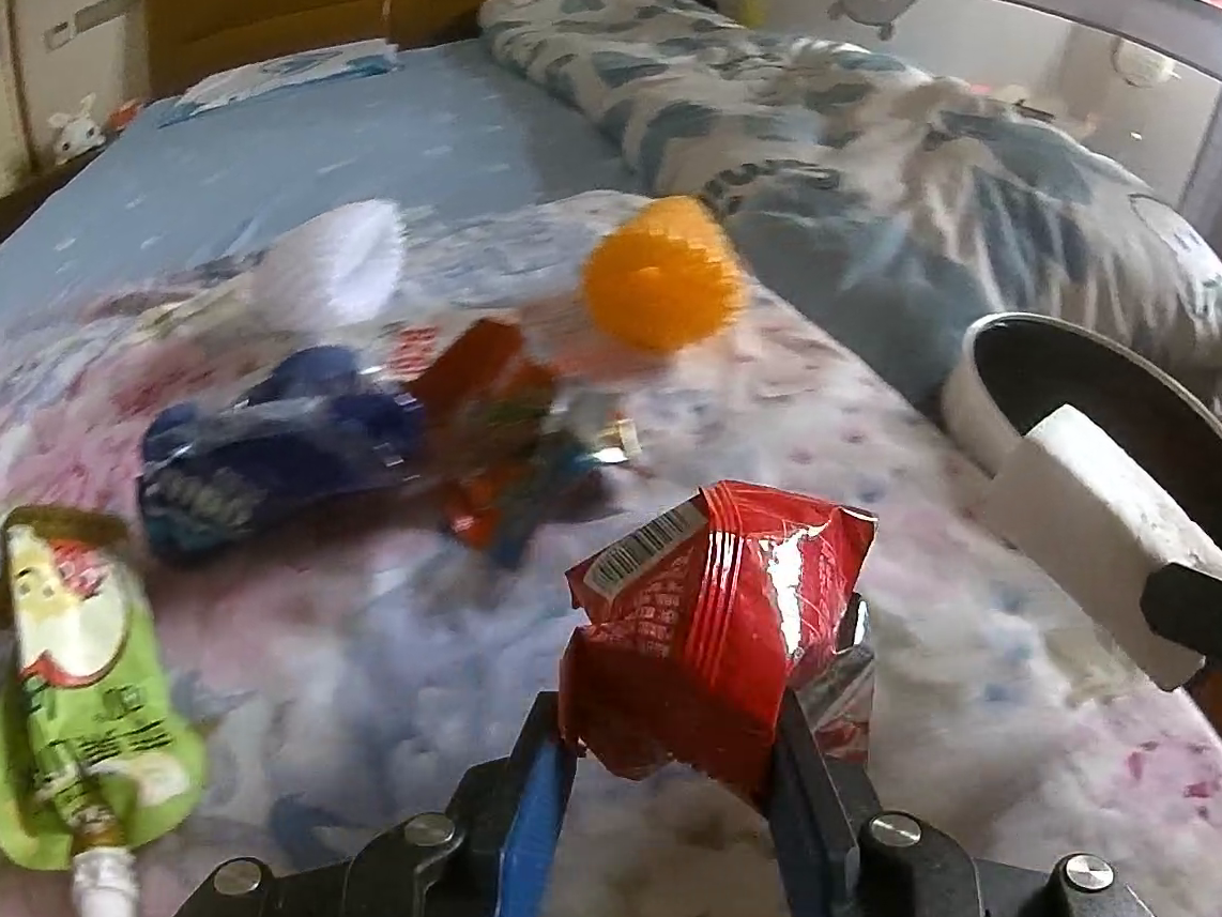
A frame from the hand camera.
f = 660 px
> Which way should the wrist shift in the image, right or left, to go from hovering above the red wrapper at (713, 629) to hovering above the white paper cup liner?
left
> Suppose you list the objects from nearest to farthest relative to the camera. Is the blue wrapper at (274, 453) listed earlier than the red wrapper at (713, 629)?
no
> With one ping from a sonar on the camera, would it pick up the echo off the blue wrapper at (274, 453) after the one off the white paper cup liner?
no
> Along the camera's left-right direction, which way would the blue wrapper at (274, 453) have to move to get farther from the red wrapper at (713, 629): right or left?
left
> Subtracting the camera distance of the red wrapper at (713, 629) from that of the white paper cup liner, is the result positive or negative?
positive
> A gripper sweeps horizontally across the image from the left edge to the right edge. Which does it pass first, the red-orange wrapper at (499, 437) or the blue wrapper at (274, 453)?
the blue wrapper
